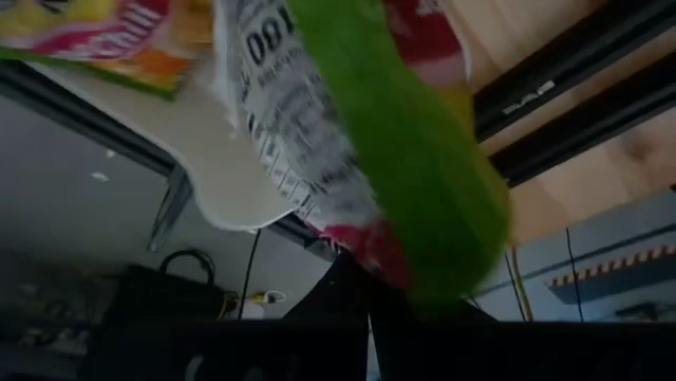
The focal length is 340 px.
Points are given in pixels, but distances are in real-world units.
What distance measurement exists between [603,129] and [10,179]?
6.612 feet

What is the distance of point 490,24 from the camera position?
0.182 m

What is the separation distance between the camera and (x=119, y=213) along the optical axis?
5.364 feet

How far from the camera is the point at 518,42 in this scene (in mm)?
189

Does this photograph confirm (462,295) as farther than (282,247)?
No

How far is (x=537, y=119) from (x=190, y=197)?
0.796 feet

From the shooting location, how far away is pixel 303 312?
0.060 meters

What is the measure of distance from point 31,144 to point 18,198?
1.359 feet

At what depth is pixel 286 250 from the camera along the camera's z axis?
1.891 m

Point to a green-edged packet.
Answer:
(423,180)

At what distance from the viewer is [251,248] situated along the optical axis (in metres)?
1.869

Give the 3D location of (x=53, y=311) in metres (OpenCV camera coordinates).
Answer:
(-1.760, 0.718, 2.071)

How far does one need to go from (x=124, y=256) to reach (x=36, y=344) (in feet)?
2.327

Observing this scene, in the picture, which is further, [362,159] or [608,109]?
[608,109]

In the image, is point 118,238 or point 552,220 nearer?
point 552,220

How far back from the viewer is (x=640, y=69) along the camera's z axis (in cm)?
19.4

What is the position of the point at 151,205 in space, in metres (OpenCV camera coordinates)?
(-0.888, 0.055, 1.597)

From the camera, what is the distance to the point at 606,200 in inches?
11.28
